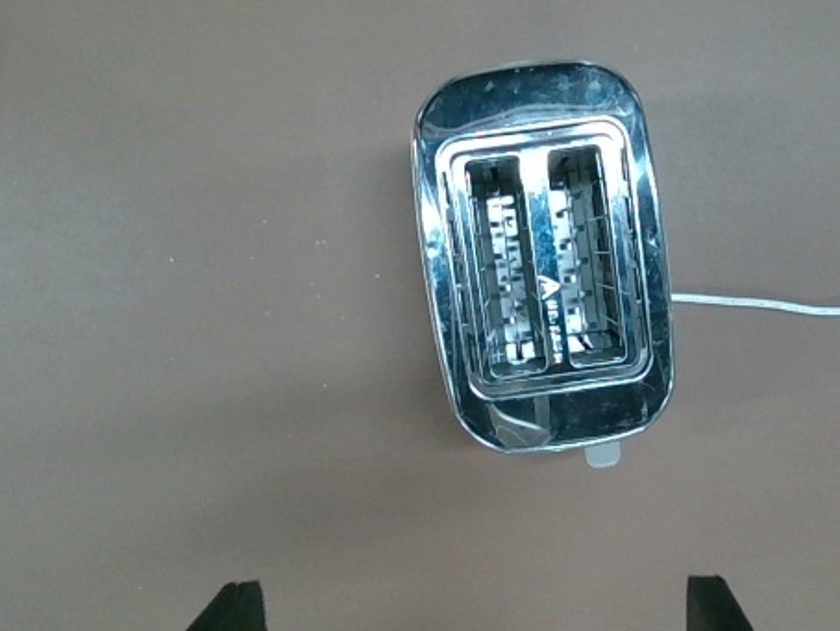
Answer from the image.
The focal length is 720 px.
Prompt: Give the distance from the end effector fingertips to the toaster at (544,282).
A: 59.9cm B: 30.7cm C: 15.8cm
Response: B

